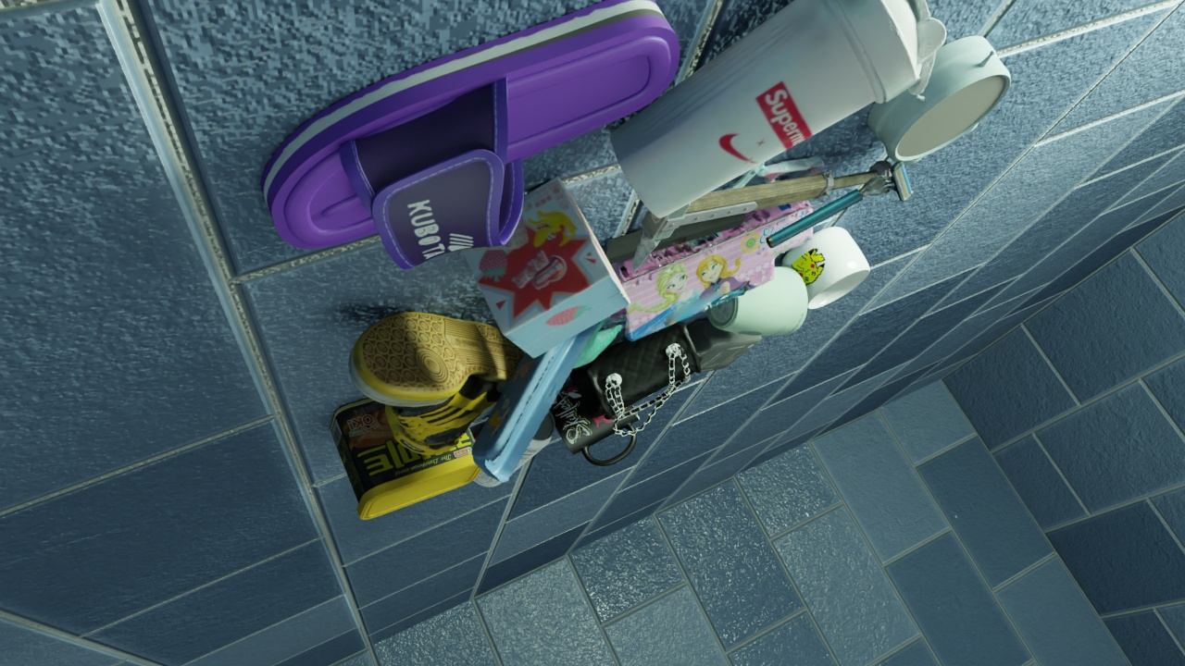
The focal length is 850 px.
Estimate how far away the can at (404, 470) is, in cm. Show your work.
Edges: (346, 473), (469, 432)
Real span ≈ 13.3 cm
Span in pixels = sqrt((469 - 346)^2 + (473 - 432)^2) = 130 px
Distance = focal length * real span / span in pixels = 850 * 13.3 / 130 = 87.0 cm
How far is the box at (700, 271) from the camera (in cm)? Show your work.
Edges: (629, 300), (812, 231)
Real span ≈ 19.9 cm
Span in pixels = sqrt((812 - 629)^2 + (300 - 231)^2) = 196 px
Distance = focal length * real span / span in pixels = 850 * 19.9 / 196 = 86.3 cm
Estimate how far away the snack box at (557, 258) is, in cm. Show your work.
Edges: (527, 193), (599, 321)
Real span ≈ 11.4 cm
Span in pixels = sqrt((599 - 527)^2 + (321 - 193)^2) = 147 px
Distance = focal length * real span / span in pixels = 850 * 11.4 / 147 = 65.9 cm
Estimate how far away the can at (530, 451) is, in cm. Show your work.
Edges: (479, 485), (554, 420)
Real span ≈ 12.9 cm
Span in pixels = sqrt((554 - 479)^2 + (485 - 420)^2) = 99 px
Distance = focal length * real span / span in pixels = 850 * 12.9 / 99 = 110.8 cm
